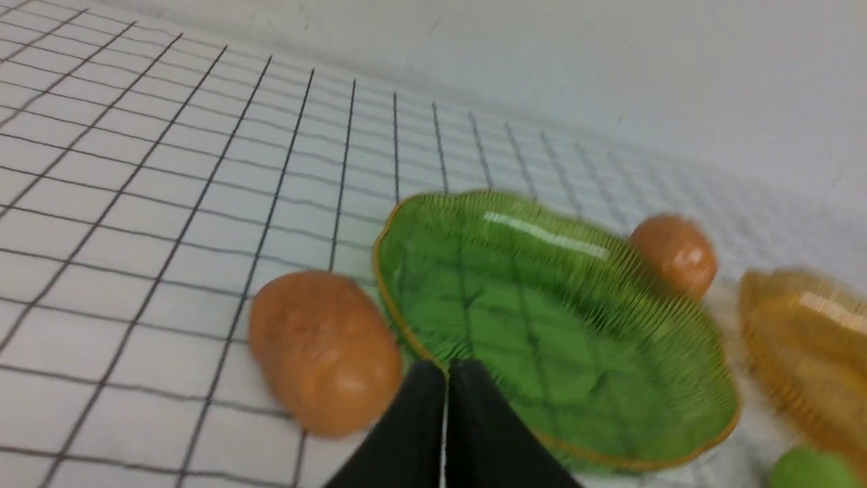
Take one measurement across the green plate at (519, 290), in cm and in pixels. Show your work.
True size ≈ 24.4 cm
Edge pixels: (398, 205), (717, 443)
Size in pixels = sqrt((717 - 398)^2 + (443 - 205)^2) = 398 px
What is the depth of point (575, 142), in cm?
78.8
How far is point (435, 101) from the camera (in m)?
0.74
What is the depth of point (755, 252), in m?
0.68
